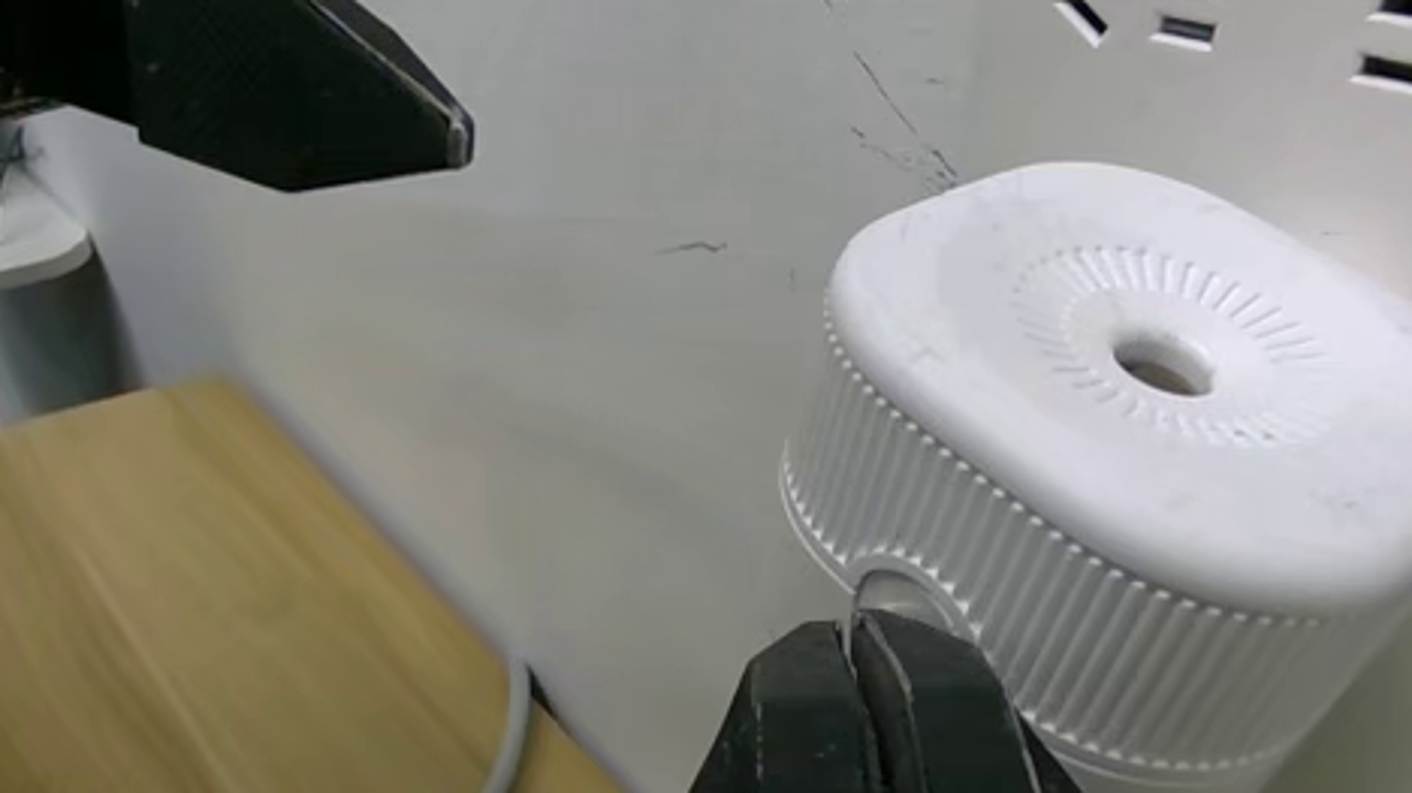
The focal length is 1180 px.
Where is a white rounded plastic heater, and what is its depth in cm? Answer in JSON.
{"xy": [1163, 456], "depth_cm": 10.0}
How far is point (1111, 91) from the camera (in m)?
0.15
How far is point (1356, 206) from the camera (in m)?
0.14
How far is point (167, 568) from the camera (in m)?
0.45
